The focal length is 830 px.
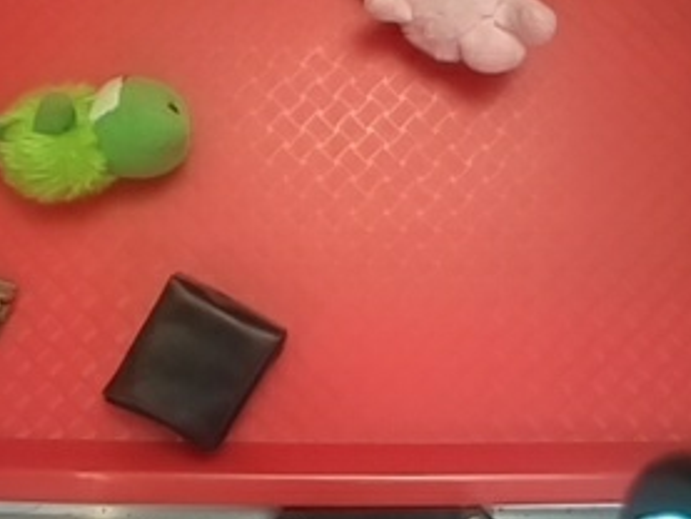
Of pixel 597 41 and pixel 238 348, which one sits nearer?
pixel 238 348

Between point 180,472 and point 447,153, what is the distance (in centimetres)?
13.9

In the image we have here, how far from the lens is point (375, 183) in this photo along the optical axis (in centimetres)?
28.4

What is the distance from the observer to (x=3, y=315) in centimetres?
27.0

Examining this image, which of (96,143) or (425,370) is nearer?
(96,143)

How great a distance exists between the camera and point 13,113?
0.807 ft

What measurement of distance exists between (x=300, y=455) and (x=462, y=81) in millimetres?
139

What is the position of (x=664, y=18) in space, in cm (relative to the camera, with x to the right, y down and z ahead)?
(11.5, -8.6, 29.4)

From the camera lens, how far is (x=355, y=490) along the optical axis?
0.864 ft

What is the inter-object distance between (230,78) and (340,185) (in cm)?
5.3

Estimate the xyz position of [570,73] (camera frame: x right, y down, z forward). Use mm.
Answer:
(79, -65, 290)

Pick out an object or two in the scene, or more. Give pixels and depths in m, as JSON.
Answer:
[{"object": "red tray", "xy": [303, 445], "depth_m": 0.275}]

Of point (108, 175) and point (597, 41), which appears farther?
point (597, 41)

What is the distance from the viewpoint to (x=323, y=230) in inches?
11.09

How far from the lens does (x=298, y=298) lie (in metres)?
0.280

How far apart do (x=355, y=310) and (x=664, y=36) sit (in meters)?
0.148

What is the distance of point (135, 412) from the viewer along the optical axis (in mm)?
256

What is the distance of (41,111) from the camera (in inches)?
9.53
